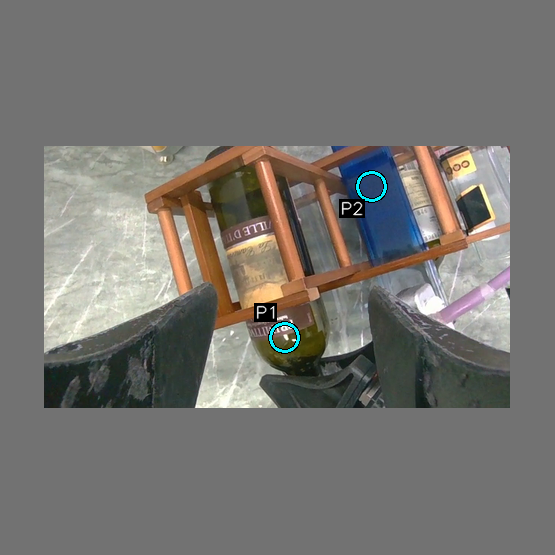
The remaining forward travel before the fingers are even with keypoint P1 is 3 cm.
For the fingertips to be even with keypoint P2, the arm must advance 20 cm.
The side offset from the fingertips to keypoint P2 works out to 8 cm to the right.
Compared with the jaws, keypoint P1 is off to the left.
